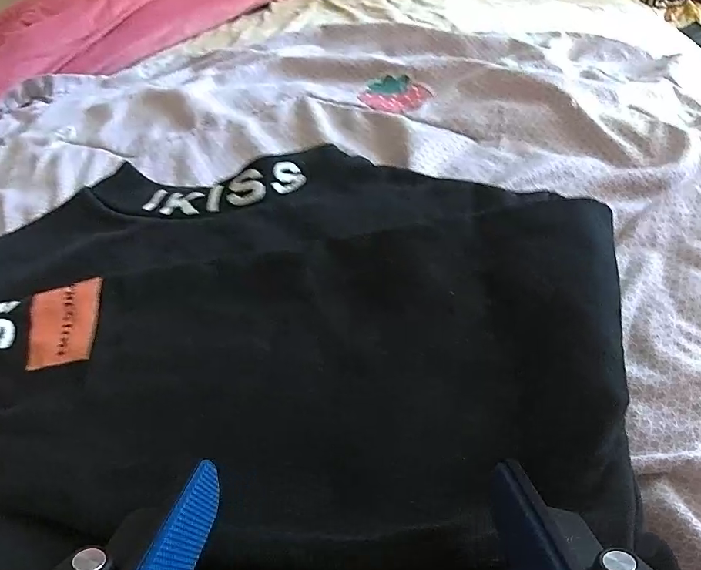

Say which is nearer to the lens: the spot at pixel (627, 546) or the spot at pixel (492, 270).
the spot at pixel (627, 546)
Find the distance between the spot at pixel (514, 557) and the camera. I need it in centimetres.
approximately 8.5 cm
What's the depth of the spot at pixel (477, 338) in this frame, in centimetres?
approximately 16.4 cm
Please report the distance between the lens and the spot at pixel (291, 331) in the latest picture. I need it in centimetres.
approximately 17.8 cm
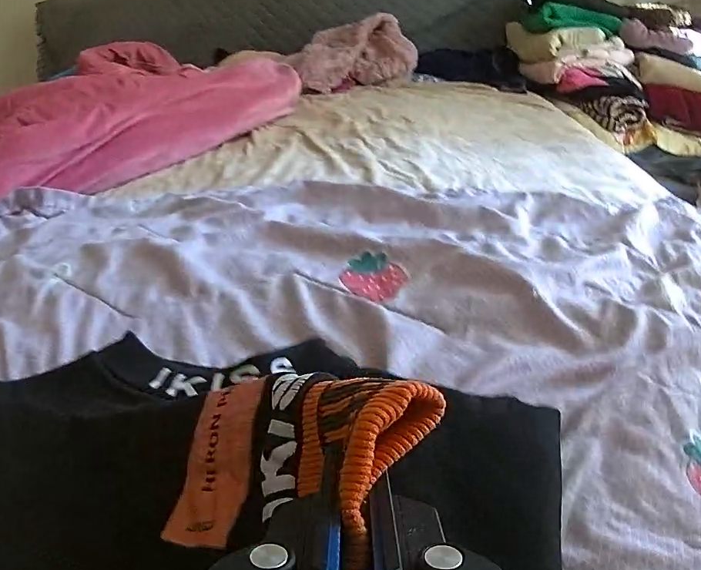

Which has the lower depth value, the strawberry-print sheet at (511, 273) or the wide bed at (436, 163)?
the strawberry-print sheet
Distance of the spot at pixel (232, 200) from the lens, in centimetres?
approximately 52.4 cm
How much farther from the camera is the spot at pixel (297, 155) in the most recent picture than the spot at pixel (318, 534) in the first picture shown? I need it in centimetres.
64.4 cm
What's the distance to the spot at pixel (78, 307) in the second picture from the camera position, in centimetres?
approximately 35.8 cm
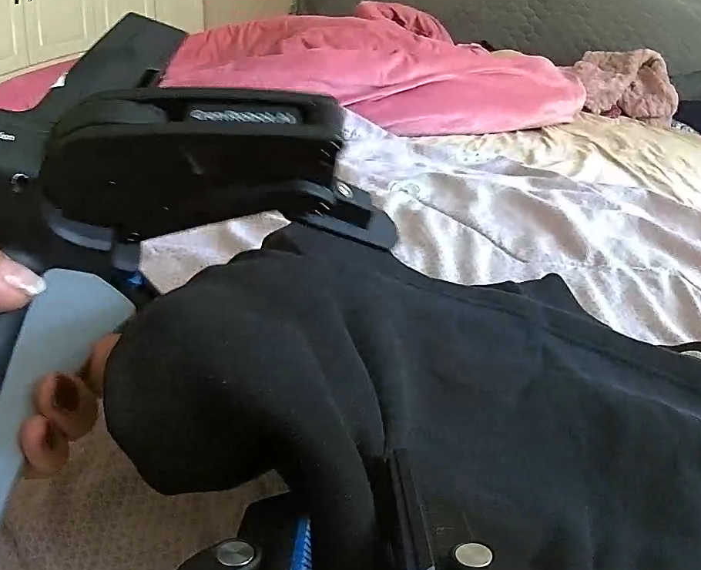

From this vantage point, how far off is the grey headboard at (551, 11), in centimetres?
approximately 152.9 cm
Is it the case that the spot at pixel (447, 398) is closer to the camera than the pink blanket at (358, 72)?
yes
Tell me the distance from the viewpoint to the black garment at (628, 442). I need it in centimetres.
approximately 15.8 cm
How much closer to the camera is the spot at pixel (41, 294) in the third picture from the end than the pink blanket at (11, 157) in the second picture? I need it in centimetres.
43.3 cm
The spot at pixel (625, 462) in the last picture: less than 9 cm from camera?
no
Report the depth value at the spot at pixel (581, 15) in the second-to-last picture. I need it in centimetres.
approximately 129.5 cm
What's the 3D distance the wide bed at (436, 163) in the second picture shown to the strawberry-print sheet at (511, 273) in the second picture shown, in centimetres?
approximately 40.3 cm
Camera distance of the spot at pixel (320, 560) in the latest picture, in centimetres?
approximately 8.9 cm
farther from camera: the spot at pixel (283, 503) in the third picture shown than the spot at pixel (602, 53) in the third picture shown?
no
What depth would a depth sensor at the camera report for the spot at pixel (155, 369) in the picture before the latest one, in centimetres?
approximately 28.5 cm
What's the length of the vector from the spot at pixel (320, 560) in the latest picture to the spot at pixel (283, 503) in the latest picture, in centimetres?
approximately 1.5 cm
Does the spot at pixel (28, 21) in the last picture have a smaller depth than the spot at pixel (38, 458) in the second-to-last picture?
no
